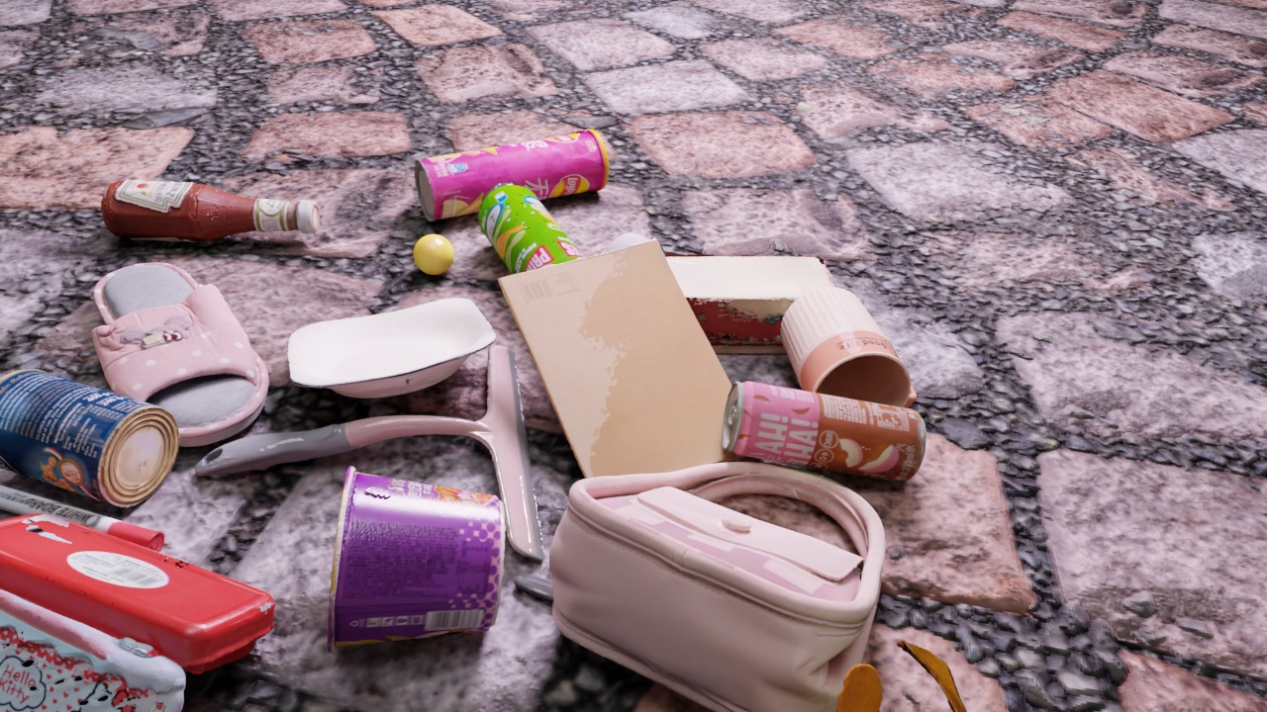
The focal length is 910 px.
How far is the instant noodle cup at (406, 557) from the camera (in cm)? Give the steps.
Endpoints: (353, 467), (353, 645)
Physical size ~ 11.1 cm
Apparent size = 645 - 467 = 178 px
Depth = focal length * physical size / apparent size = 910 * 11.1 / 178 = 56.7 cm
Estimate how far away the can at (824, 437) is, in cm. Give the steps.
Endpoints: (724, 416), (925, 450)
Physical size ~ 15.7 cm
Apparent size = sqrt((925 - 724)**2 + (450 - 416)**2) = 204 px
Depth = focal length * physical size / apparent size = 910 * 15.7 / 204 = 70.0 cm
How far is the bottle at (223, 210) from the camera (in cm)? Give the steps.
Endpoints: (101, 208), (319, 216)
Physical size ~ 22.4 cm
Apparent size = sqrt((319 - 101)**2 + (216 - 208)**2) = 218 px
Depth = focal length * physical size / apparent size = 910 * 22.4 / 218 = 93.5 cm
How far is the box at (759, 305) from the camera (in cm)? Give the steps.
Endpoints: (677, 282), (834, 283)
Physical size ~ 14.5 cm
Apparent size = sqrt((834 - 677)**2 + (283 - 282)**2) = 157 px
Depth = focal length * physical size / apparent size = 910 * 14.5 / 157 = 84.0 cm
